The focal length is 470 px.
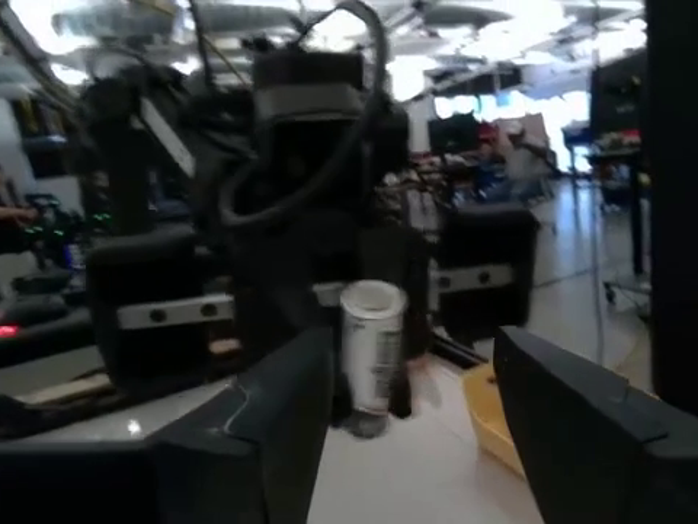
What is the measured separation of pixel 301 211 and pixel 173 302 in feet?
0.219

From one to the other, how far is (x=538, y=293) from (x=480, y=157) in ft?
5.887

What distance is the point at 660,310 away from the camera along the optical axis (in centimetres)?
139.7

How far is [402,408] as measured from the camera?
0.139 m

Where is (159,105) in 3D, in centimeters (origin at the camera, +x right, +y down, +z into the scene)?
(-15.5, -12.8, 39.1)

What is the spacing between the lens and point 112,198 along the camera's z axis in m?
0.504

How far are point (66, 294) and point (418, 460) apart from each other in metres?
0.935

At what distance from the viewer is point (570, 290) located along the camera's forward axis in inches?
125.62

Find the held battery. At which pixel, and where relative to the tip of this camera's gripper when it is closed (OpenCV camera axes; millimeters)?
(371,357), offset (-9, 5, 12)

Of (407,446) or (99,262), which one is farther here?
(407,446)

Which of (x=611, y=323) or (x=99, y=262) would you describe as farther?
(x=611, y=323)

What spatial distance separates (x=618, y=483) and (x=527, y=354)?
2.9cm

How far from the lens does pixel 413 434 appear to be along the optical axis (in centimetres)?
46.3

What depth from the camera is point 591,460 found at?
2.60 inches

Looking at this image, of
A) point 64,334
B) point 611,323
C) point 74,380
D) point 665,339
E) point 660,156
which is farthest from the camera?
point 611,323

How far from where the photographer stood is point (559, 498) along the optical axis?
75 mm

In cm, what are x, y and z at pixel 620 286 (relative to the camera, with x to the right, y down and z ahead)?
(172.0, 15.1, 289.8)

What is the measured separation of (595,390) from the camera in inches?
2.75
